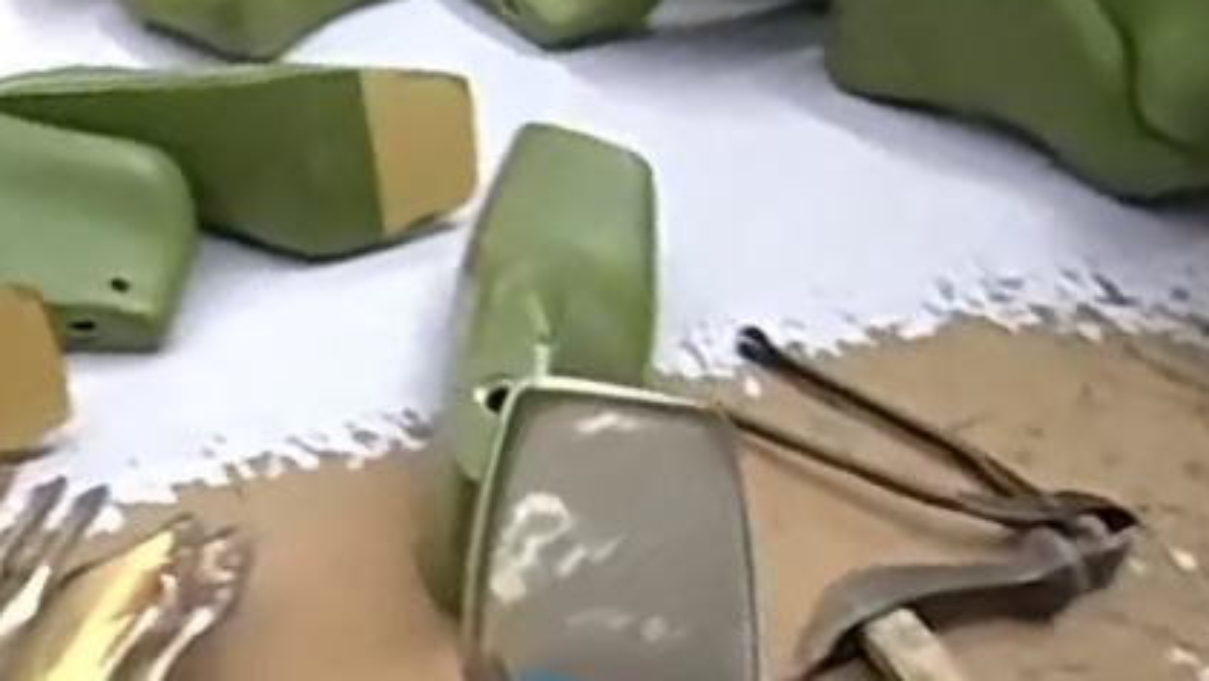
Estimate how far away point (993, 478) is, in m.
0.66
